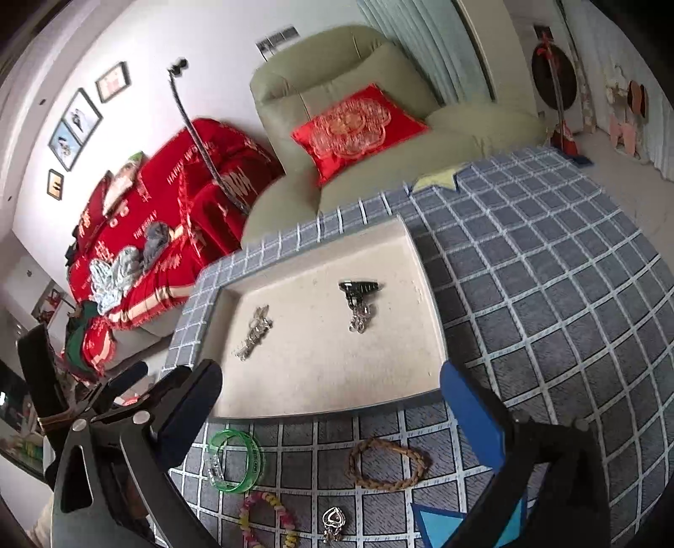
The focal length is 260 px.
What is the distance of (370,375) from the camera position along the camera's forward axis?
22.0 centimetres

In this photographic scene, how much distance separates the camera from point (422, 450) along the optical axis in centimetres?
15.9

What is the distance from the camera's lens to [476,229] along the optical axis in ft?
0.870

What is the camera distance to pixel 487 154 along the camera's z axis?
0.505m

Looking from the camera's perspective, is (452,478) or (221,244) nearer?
(452,478)

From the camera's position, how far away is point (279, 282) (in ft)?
1.213

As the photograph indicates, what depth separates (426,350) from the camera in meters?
0.210

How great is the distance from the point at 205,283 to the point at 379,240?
37.7 centimetres

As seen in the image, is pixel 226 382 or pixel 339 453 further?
pixel 226 382

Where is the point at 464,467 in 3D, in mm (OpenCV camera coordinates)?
(97, 129, 135)

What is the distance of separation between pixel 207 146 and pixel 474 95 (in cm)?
138.7

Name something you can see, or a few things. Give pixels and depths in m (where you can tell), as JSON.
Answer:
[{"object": "silver star clip", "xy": [255, 333], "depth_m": 0.321}, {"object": "pastel bead bracelet", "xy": [269, 516]}, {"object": "brown braided bracelet", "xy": [389, 463]}, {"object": "silver heart earring", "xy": [333, 522]}, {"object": "green bangle", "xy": [236, 461]}]

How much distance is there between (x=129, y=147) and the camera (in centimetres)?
129.3

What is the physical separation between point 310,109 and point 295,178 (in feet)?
1.258

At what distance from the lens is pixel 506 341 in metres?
0.177

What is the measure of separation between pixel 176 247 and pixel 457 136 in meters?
1.298

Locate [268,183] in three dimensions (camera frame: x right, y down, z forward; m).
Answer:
(-0.340, -0.574, 1.314)

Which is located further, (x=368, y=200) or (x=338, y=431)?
(x=368, y=200)
